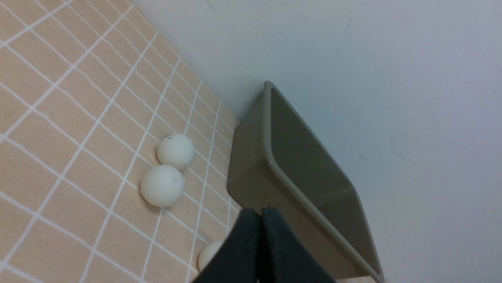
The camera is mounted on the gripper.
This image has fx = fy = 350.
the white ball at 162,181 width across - 3.8 cm.
